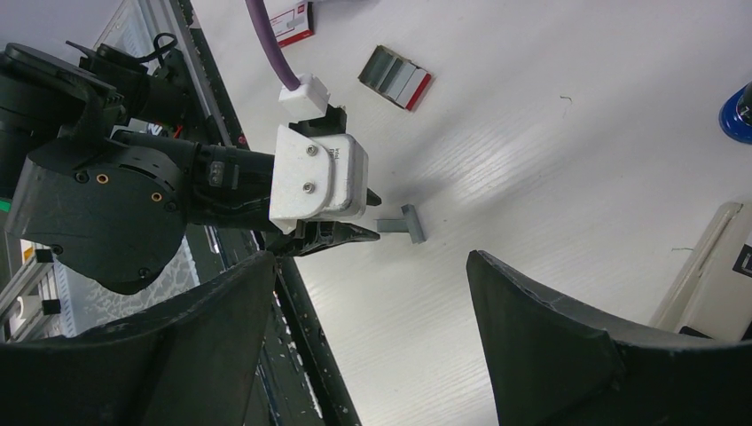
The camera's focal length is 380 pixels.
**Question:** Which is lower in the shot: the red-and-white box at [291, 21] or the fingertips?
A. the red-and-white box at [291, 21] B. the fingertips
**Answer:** B. the fingertips

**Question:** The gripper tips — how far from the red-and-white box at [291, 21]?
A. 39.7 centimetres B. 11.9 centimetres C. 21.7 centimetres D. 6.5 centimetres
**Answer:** A. 39.7 centimetres

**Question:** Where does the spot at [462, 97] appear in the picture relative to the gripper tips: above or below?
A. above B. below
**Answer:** A. above

